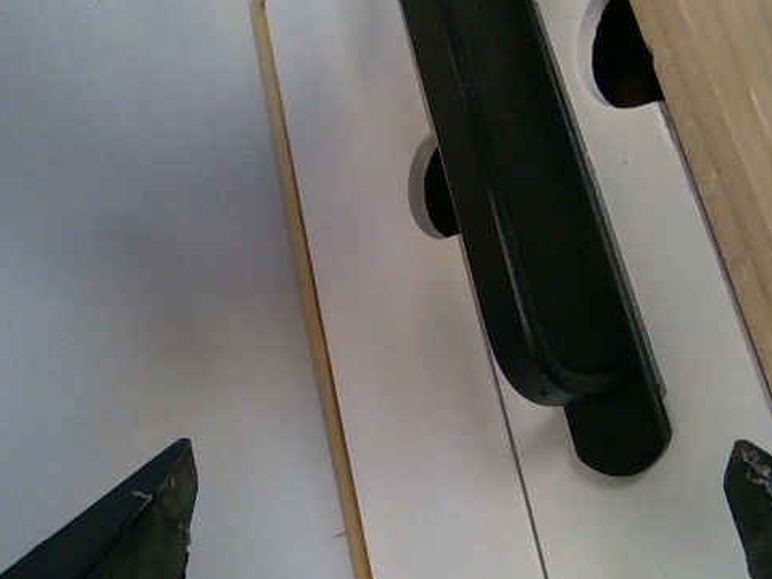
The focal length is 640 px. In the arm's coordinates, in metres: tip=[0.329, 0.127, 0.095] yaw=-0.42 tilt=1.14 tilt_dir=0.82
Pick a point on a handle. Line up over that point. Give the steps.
Handle: at (542, 242)
Where the gripper would land: (116, 574)
Offset right in the image ≈ 0.049 m
Offset up in the image ≈ 0.071 m
Image right, in the arm's axes = (cos(yaw), sin(yaw)) = (cos(-0.42), sin(-0.42)) = (0.913, -0.408)
Image up, in the arm's axes = (-sin(yaw), cos(yaw)) = (0.408, 0.913)
Move = offset right × image right + offset up × image up = 0.049 × (0.913, -0.408) + 0.071 × (0.408, 0.913) = (0.074, 0.045) m
Target = tip + move = (0.329, 0.127) + (0.074, 0.045) = (0.403, 0.172) m
Distance to move = √(0.074² + 0.045²) = 0.087 m
Lined up before moving (within 0.02 m)? 0.087 ≥ 0.02, so no
